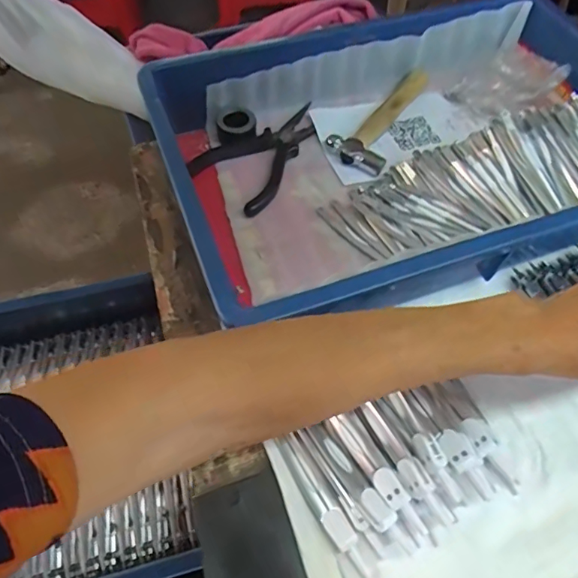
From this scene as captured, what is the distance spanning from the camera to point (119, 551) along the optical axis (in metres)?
0.433

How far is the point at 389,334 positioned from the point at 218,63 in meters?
0.338

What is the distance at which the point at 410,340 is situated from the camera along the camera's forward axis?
0.240 m

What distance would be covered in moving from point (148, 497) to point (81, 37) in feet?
1.894

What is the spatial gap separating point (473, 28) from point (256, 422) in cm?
50.0

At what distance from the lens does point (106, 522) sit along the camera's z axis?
0.440m

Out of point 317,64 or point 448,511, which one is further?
point 317,64

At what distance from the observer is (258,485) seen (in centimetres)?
31.6

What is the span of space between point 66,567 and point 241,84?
0.468 m

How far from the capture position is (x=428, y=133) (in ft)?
1.609

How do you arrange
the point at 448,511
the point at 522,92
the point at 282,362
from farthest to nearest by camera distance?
the point at 522,92 > the point at 448,511 > the point at 282,362

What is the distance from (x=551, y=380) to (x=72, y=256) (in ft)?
4.343

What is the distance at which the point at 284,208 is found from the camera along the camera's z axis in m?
0.432

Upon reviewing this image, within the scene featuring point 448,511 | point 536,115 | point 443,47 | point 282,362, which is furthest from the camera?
point 443,47

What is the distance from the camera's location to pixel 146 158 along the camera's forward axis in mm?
479

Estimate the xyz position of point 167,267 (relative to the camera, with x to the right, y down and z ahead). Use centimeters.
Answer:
(-10.3, -1.8, 40.7)

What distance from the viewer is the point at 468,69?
550mm

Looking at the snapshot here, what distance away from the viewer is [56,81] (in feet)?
2.263

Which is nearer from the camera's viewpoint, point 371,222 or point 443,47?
point 371,222

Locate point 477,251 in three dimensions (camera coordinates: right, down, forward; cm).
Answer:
(12.7, -2.5, 32.7)

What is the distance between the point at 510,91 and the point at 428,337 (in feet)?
1.149

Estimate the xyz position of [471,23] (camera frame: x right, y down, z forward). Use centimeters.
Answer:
(19.3, -28.1, 51.4)
